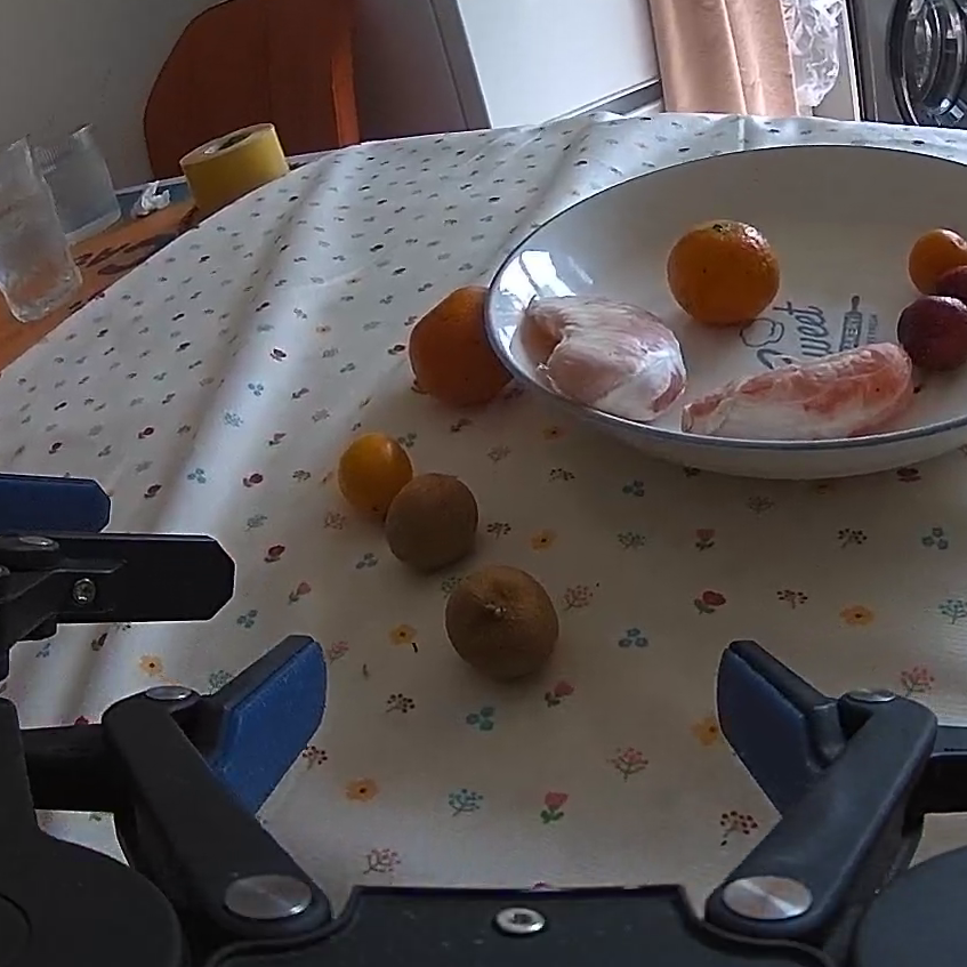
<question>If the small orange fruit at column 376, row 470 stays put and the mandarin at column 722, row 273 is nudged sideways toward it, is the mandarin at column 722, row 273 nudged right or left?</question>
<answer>left</answer>
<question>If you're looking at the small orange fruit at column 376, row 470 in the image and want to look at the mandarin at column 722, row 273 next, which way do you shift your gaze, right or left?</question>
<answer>right</answer>
